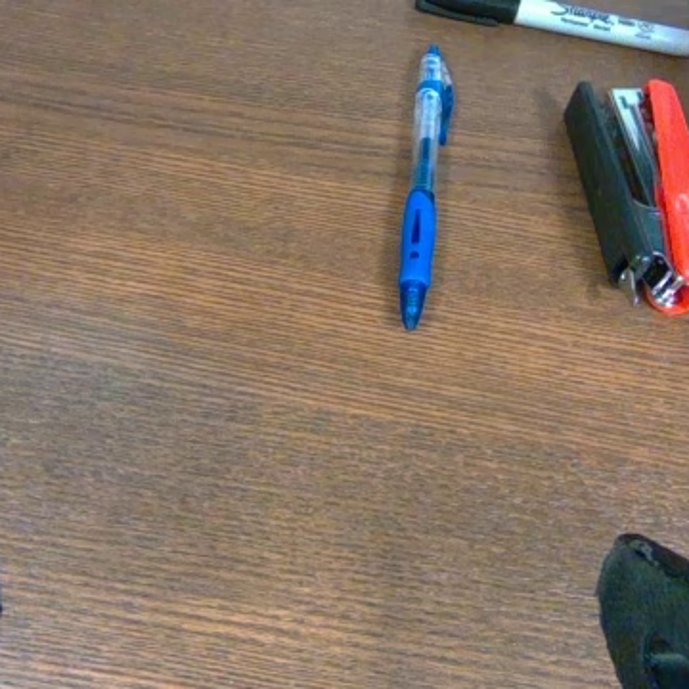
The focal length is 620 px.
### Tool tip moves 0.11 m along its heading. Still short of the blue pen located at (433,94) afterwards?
yes

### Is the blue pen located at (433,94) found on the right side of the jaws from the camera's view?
yes

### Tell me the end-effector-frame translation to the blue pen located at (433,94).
0.053 m right; 0.053 m up; 0.205 m forward

